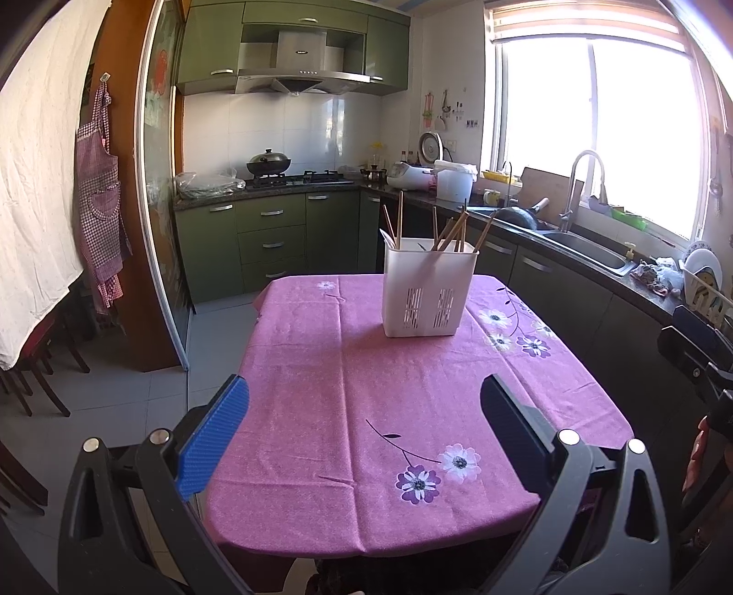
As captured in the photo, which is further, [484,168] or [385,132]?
[385,132]

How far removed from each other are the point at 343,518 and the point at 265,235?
1.808m

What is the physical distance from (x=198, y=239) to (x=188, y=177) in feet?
1.420

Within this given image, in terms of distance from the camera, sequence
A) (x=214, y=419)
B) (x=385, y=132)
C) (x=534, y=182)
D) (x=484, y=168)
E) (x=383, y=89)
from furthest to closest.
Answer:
(x=385, y=132) > (x=383, y=89) > (x=484, y=168) > (x=534, y=182) > (x=214, y=419)

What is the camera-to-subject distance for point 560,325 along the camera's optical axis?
2.619 ft

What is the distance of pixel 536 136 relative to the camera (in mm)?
1262

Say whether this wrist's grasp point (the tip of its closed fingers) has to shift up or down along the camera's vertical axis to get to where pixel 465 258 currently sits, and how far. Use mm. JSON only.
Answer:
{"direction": "up", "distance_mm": 98}

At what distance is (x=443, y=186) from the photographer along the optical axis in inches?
55.89

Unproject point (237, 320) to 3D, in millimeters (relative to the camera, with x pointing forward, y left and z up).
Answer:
(1753, 850, -135)

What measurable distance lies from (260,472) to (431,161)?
6.293 feet

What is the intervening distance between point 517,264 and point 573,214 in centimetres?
56.4

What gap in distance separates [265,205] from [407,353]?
1.581m

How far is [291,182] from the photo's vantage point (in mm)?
1845

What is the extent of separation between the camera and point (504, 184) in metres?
1.425

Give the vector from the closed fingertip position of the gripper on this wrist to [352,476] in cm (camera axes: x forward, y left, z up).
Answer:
(12.8, 1.2, -15.3)

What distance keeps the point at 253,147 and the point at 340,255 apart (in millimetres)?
1158

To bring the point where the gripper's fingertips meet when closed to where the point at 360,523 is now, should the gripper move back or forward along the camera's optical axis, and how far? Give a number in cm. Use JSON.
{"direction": "forward", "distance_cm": 7.8}

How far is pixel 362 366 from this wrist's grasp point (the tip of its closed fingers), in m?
0.292

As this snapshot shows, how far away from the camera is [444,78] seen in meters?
1.556

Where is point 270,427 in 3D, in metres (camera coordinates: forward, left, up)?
(0.306, 0.114, -0.156)

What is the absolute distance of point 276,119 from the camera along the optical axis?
73.71 inches

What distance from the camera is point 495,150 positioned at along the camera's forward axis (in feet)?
5.074

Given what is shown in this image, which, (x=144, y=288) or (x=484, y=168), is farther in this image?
(x=484, y=168)

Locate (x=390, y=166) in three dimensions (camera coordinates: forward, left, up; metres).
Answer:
(2.268, -0.228, 1.171)

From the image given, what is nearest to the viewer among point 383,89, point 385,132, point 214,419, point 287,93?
point 214,419

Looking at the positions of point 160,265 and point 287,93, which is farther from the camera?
point 287,93

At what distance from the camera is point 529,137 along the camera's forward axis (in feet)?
4.295
